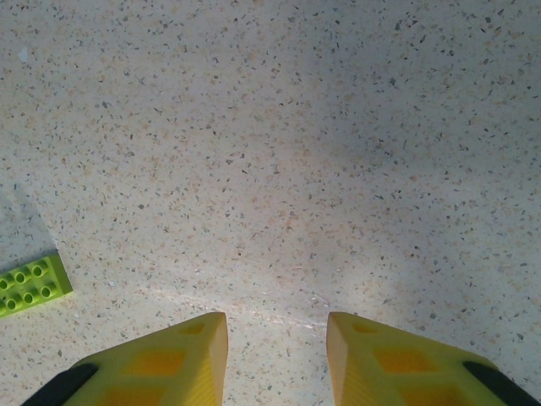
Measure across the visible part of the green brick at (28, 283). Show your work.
Real span ≈ 3.1 cm
Edges: (21, 265), (37, 304)
Apparent span = √((37 - 21)² + (304 - 265)²) = 42 px
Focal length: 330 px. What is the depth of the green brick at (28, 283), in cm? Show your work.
Depth = focal length × real span / apparent span = 330 × 3.1 / 42 = 24.4 cm
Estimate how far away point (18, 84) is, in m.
0.237
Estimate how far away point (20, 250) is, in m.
0.251
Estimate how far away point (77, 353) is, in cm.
25.1
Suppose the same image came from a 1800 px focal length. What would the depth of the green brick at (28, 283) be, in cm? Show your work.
Depth = focal length × real span / apparent span = 1800 × 3.1 / 42 = 132.9 cm
